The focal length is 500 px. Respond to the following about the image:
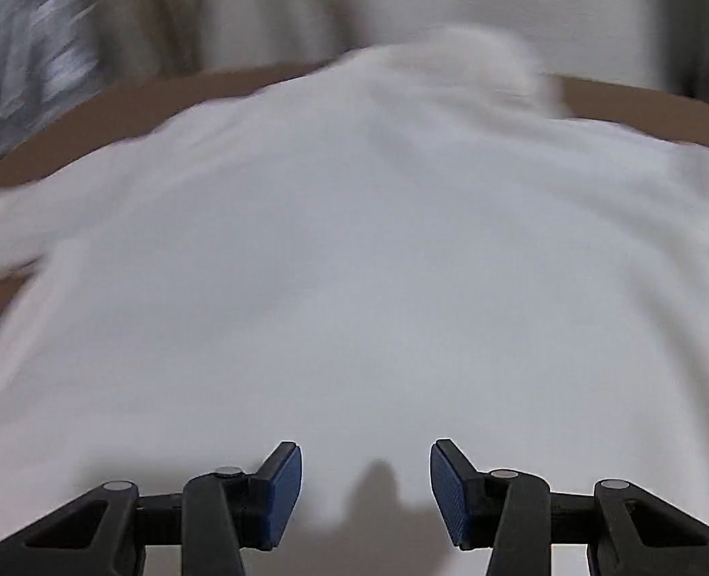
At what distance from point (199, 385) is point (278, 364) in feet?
0.138

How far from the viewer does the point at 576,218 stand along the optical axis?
0.975ft

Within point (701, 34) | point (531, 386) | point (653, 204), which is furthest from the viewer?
point (701, 34)

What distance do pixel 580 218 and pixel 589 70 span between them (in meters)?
0.505

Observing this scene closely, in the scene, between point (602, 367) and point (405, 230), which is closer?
point (602, 367)

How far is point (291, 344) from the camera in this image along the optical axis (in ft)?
0.837

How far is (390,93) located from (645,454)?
0.369 meters

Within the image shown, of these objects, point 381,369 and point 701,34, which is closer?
point 381,369

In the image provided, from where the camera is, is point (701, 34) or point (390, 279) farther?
point (701, 34)

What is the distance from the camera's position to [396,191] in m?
0.344

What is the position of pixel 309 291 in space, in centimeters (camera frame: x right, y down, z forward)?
(-2.5, 0.2, 28.2)

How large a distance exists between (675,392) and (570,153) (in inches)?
8.47

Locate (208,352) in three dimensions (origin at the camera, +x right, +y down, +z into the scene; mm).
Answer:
(-77, 33, 260)

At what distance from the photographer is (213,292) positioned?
0.296 metres

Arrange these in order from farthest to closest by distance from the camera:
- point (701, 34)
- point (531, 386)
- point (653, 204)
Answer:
point (701, 34)
point (653, 204)
point (531, 386)

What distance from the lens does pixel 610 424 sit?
0.629ft

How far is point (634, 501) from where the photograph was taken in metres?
0.079

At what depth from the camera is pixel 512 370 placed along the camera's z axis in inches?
8.73

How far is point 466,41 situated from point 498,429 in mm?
352

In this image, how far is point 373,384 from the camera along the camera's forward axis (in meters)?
0.228

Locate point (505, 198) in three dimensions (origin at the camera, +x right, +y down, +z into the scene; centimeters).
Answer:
(9.8, -6.0, 32.0)

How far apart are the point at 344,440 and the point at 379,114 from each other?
12.17 inches

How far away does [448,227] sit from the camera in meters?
0.307
